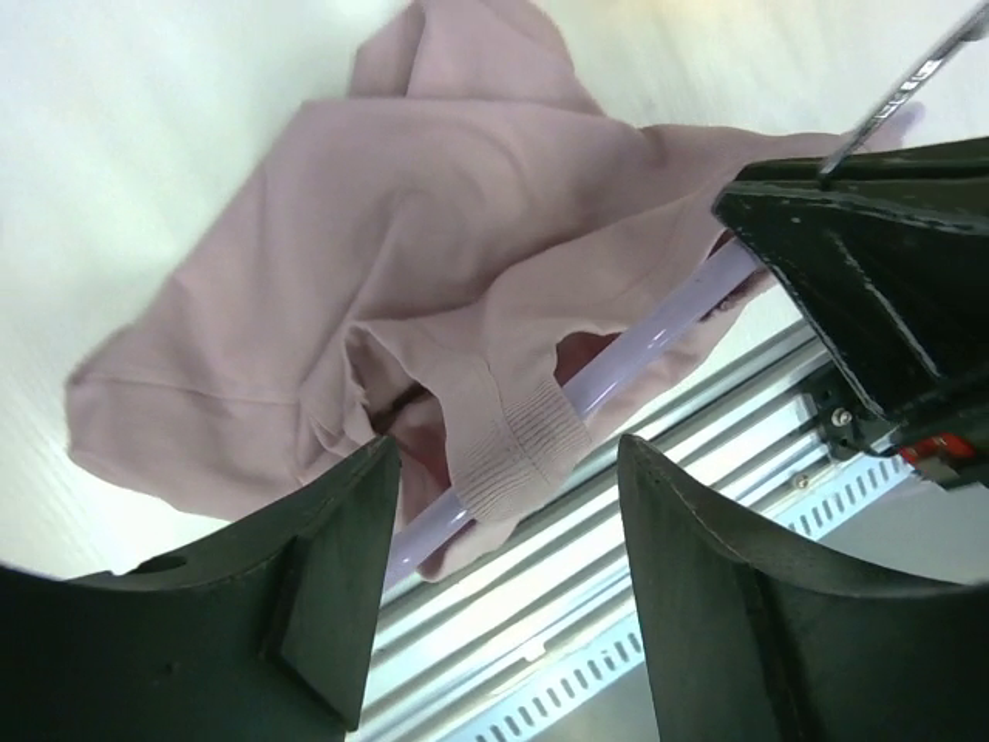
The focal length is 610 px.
How far are you from the ribbed strap at <518, 450>? Measure from the fingertips. (Unit: cm) Answer in JSON.
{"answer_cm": 2.6}

